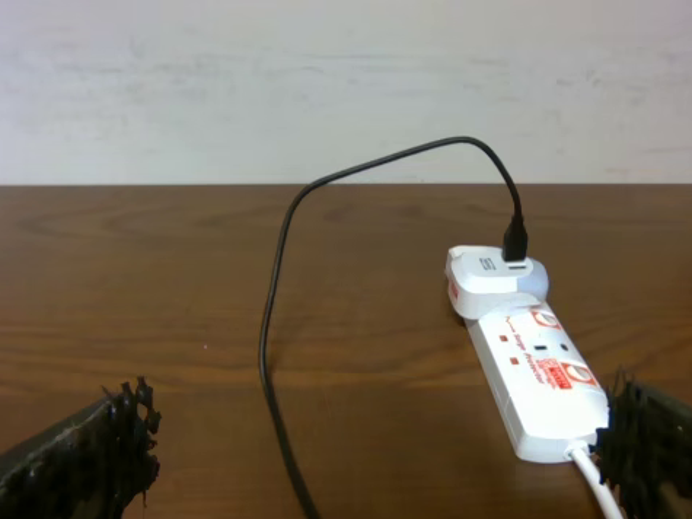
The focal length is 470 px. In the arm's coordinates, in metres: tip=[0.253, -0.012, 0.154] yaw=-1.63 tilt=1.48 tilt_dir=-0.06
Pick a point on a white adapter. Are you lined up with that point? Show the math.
White adapter: pixel (549, 395)
Where the gripper would land, going straight down: below the image
Gap right in the image ≈ 0.111 m
Gap up in the image ≈ 0.143 m
Image right, in the arm's axes = (cos(yaw), sin(yaw)) = (cos(-1.63), sin(-1.63)) = (-0.059, -0.998)
Image up, in the arm's axes = (-sin(yaw), cos(yaw)) = (0.998, -0.059)
Move = gap right * image right + gap up * image up = 0.111 * (-0.059, -0.998) + 0.143 * (0.998, -0.059) = (0.136, -0.119) m
New position = tip + move = (0.253, -0.012) + (0.136, -0.119) = (0.389, -0.131) m
Length of the move = sqrt(0.136^2 + (-0.119)^2) = 0.181 m
Lined up (within 0.02 m)? 0.181 >= 0.02, so no
